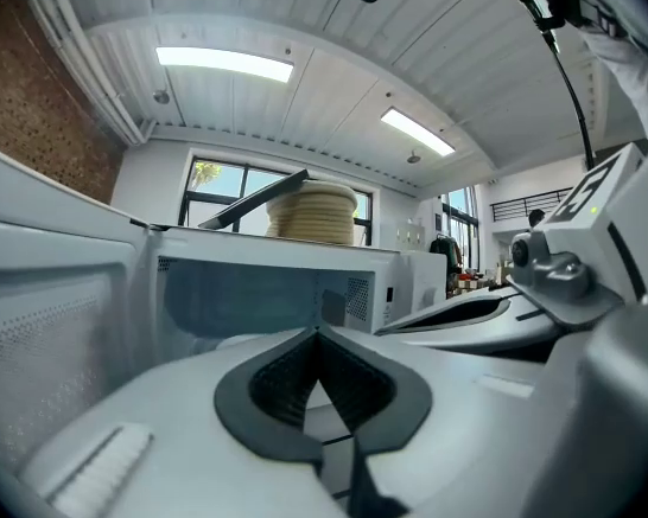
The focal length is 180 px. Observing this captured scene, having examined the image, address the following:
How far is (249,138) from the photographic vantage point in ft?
7.71

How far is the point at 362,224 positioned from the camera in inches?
144.47

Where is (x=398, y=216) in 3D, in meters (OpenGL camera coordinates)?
(1.631, 0.919, -3.692)

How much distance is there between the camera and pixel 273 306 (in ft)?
1.48

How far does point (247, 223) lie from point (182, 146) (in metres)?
1.63

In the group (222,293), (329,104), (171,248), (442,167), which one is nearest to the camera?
(171,248)

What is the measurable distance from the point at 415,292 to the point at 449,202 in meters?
5.57

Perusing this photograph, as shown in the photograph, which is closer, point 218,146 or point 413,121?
point 413,121

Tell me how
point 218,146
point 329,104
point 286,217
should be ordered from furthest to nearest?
point 218,146 → point 329,104 → point 286,217

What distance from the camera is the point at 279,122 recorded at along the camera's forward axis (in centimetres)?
207.8

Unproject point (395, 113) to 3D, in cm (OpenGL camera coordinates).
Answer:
(72.8, 143.3, -138.0)

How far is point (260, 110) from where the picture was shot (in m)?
1.83

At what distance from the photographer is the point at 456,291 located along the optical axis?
3.48m

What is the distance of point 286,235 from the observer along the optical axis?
26.9 centimetres

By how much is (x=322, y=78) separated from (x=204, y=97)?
4.862ft

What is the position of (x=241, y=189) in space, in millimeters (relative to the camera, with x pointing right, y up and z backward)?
(-1357, 1138, -2639)

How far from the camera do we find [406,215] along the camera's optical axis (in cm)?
380.6

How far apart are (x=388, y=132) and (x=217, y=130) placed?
8.607ft

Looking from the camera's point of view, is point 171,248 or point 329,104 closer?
point 171,248

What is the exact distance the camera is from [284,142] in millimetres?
2556

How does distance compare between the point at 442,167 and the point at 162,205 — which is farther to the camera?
the point at 442,167

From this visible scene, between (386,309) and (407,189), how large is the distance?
4322 millimetres

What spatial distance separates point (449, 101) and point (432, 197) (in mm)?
2451
